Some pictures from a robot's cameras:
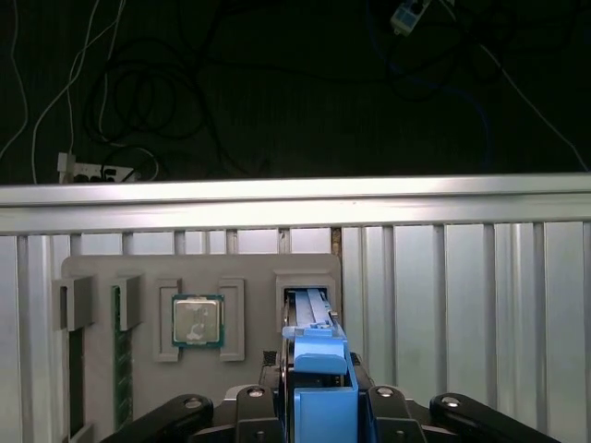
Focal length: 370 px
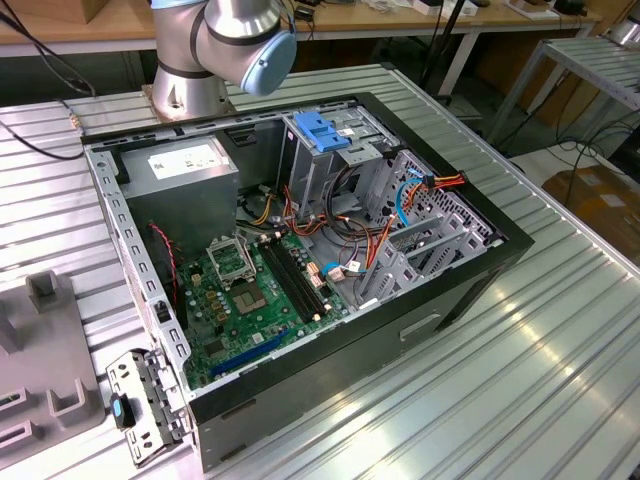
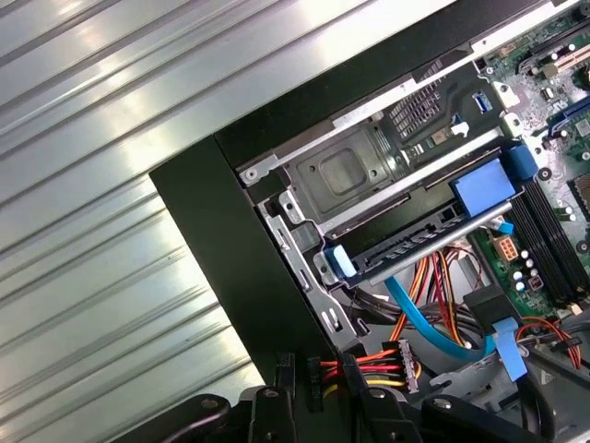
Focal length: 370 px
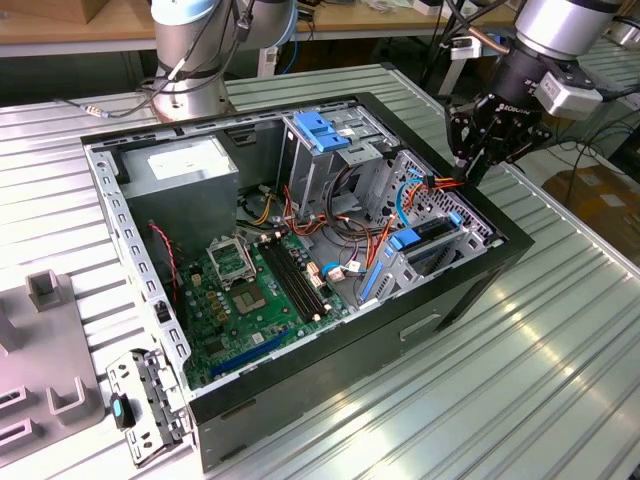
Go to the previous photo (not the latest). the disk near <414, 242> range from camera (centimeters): 20.0
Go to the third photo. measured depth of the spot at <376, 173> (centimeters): 34.4
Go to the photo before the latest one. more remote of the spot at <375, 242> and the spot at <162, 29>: spot at <162, 29>
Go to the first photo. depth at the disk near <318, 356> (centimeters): 12.6
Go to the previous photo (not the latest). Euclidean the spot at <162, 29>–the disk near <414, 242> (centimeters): 31.0
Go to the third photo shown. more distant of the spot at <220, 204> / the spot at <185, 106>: spot at <185, 106>
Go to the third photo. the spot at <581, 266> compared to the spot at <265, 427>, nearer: spot at <265, 427>
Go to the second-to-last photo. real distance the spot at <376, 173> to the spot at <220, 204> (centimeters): 20.9
